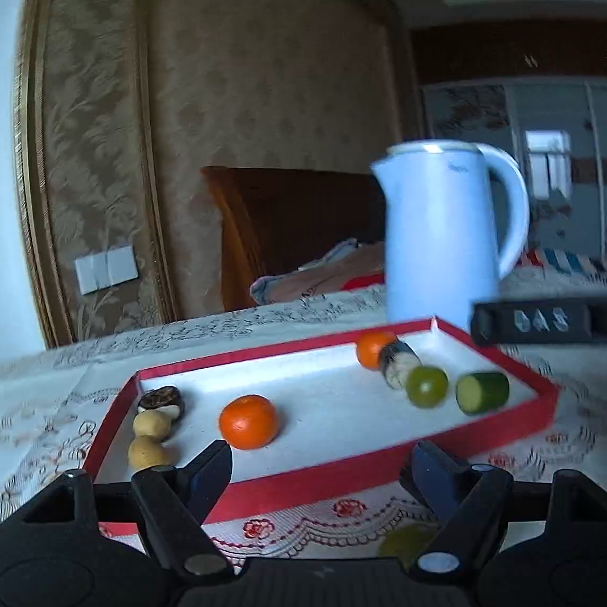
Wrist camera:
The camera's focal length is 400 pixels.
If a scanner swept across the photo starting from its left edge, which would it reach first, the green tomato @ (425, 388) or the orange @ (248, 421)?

the orange

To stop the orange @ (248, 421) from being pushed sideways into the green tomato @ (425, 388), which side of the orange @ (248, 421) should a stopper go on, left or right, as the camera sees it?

right

